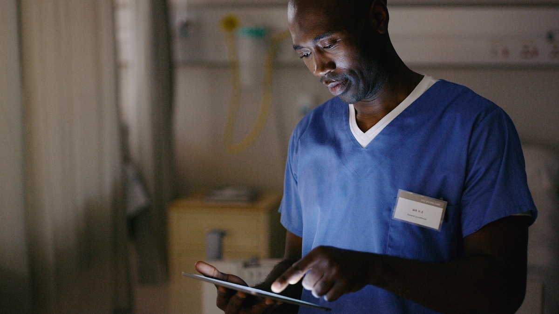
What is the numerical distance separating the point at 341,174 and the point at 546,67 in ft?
7.00

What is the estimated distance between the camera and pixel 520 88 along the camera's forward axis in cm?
276

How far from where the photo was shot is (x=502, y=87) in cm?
277

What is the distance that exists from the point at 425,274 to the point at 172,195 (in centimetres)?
236

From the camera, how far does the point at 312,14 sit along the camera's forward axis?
3.28 feet

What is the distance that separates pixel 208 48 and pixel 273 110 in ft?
1.78

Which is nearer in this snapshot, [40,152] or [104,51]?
[40,152]

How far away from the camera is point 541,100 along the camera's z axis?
2.74 metres

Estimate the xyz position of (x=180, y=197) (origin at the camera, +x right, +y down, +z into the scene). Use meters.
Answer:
(-0.63, 0.26, 3.17)

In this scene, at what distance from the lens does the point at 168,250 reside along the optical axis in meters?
2.92

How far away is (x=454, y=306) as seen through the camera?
867 mm

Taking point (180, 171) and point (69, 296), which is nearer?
point (69, 296)

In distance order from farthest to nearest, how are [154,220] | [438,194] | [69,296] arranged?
[154,220] → [69,296] → [438,194]

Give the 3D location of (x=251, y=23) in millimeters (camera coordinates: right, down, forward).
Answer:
(-170, -802, 2980)

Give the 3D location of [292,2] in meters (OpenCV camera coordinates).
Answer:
(0.03, -0.33, 1.04)

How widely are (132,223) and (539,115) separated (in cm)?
239

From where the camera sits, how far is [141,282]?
284 centimetres

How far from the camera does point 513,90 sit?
2.76 metres

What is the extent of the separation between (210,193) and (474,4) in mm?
1829

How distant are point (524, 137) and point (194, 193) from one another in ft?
6.48

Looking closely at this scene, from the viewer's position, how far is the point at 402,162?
3.35ft

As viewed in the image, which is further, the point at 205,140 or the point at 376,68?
the point at 205,140

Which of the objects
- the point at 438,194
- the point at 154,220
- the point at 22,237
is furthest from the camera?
the point at 154,220
